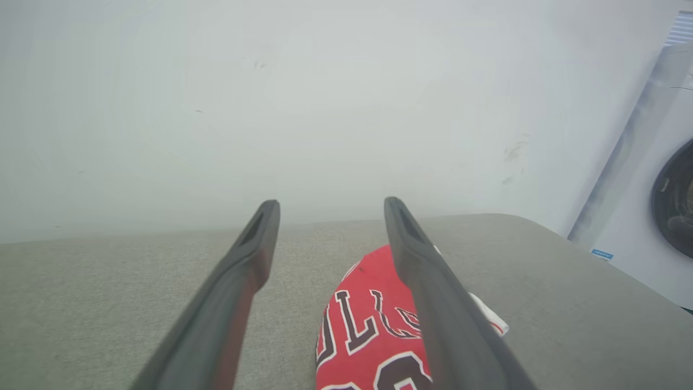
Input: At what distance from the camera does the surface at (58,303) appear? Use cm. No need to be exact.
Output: 25cm
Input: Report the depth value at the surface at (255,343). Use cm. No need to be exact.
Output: 24cm
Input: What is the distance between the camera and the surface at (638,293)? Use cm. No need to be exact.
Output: 39cm
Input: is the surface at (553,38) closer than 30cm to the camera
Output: no
